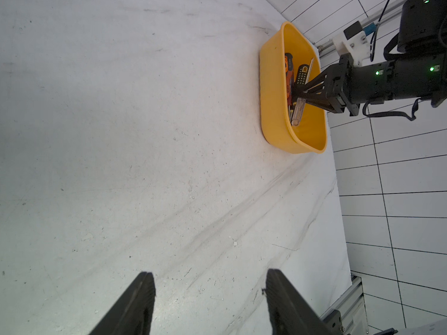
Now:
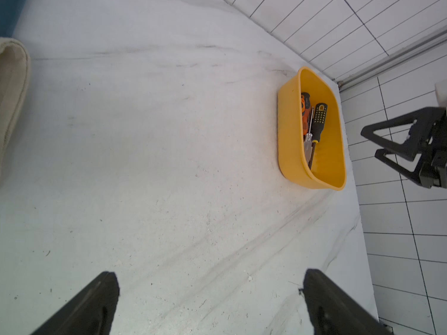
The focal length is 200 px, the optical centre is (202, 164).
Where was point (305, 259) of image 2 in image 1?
[287, 222]
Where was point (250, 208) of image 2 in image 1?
[233, 173]
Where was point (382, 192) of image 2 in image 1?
[357, 156]
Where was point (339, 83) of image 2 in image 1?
[319, 48]
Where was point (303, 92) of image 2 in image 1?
[286, 53]
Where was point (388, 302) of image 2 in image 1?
[359, 256]
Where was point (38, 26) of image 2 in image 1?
out of view
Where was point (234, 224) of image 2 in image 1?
[218, 191]
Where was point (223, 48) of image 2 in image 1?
out of view
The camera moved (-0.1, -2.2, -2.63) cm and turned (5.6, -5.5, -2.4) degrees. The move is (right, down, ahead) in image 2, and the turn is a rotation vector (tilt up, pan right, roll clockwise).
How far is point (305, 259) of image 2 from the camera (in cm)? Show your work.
In image 1: (287, 222)
Lens distortion: small, but non-square pixels can throw off triangulation
Depth by eye ≈ 40.6 cm
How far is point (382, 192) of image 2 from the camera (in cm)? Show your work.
In image 1: (357, 156)
Lens distortion: small
Corrected for the turn = (357, 156) rotated by (-5.6, 5.5, 2.4) degrees = (391, 183)
Parallax in x = 391 - 382 = 9 px, too small to triangulate
Depth by eye ≈ 59.6 cm
